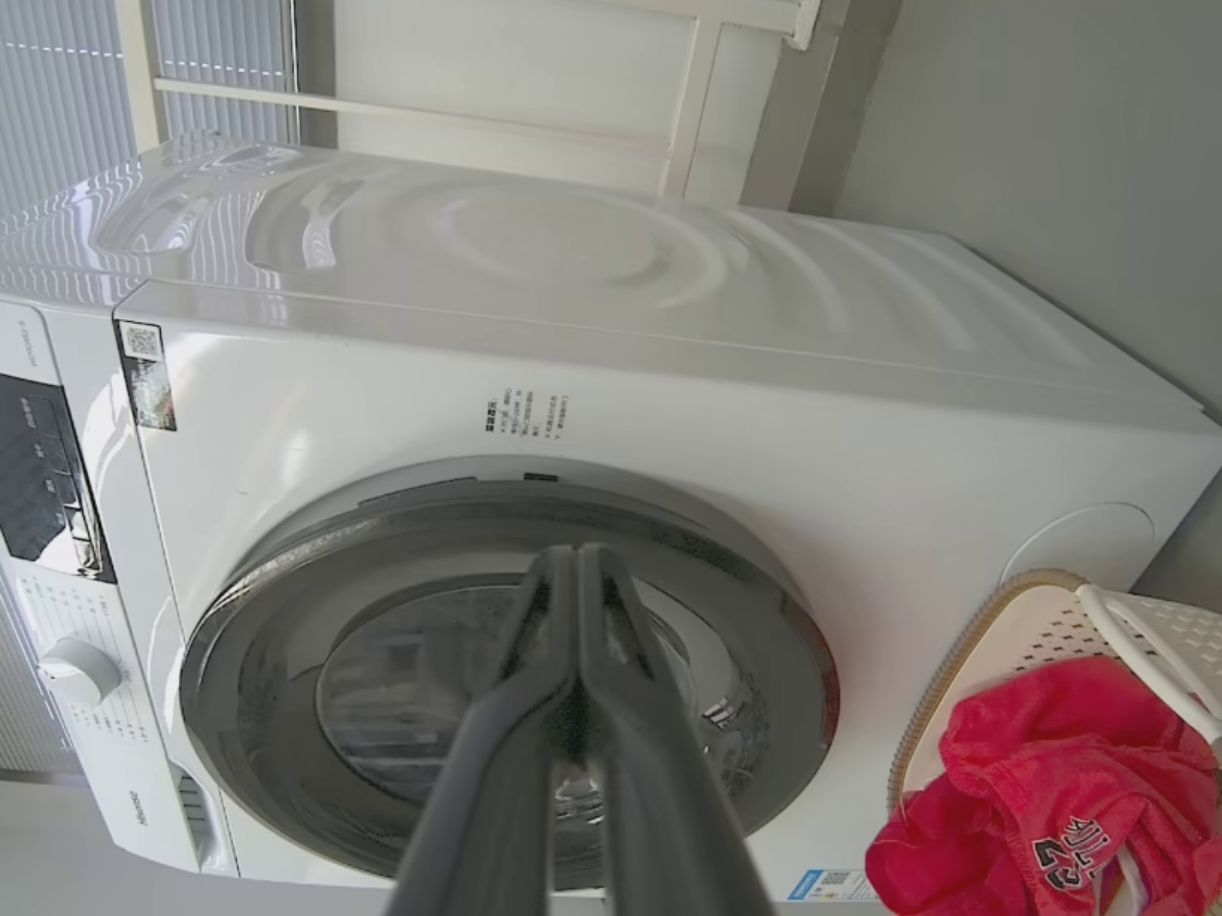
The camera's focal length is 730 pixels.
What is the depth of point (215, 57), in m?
1.143
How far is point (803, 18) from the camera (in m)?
0.993
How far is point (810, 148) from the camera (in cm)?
101.0
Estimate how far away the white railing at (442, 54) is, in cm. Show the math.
Real size ≈ 86.3 cm
Edges: (124, 54), (713, 54)
Apparent size = 713 - 124 = 589 px
Depth = focal length × real size / apparent size = 730 × 86.3 / 589 = 107.0 cm
